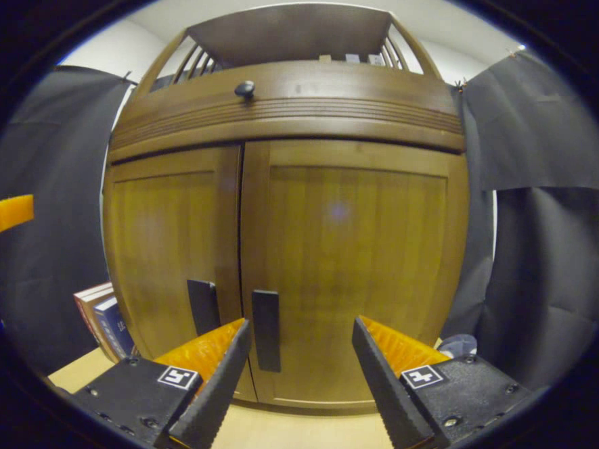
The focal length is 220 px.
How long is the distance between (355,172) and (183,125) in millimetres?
228

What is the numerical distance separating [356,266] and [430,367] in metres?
0.173

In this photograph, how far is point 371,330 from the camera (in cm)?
12.1

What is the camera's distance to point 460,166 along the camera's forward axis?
203 millimetres

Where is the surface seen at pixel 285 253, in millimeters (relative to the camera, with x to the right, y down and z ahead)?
(-16, 37, 241)

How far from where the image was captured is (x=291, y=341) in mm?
254

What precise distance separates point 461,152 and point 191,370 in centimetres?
33.7

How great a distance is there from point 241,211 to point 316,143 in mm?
121

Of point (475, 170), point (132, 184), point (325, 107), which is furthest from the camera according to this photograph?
point (475, 170)

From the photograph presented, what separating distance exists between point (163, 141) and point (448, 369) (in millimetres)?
364

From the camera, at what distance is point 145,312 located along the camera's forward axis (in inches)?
10.78

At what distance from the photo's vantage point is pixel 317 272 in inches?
9.44

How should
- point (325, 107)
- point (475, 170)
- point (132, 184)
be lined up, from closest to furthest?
point (325, 107), point (132, 184), point (475, 170)

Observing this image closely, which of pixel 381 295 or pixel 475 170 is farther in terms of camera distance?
pixel 475 170

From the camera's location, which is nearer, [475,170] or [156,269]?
[156,269]

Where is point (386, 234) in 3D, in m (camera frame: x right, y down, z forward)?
(0.097, 0.012, 0.227)

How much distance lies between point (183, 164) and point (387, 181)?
24.7 centimetres

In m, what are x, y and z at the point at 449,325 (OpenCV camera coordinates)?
(0.733, 0.544, 0.755)

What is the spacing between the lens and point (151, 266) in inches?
10.20

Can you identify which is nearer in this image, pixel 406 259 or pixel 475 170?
pixel 406 259

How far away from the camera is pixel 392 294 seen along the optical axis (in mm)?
233

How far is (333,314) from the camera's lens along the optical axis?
24.4cm

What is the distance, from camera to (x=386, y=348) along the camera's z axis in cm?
9.6
